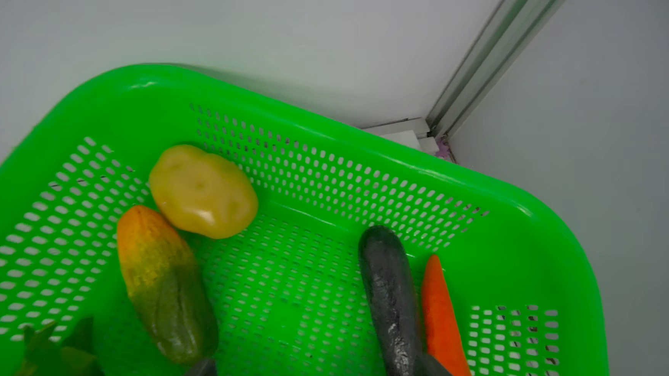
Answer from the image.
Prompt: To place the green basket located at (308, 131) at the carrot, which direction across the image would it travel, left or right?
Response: Right.

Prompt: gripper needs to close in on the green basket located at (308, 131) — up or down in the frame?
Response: Up.

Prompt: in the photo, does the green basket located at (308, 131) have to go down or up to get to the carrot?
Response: Down.

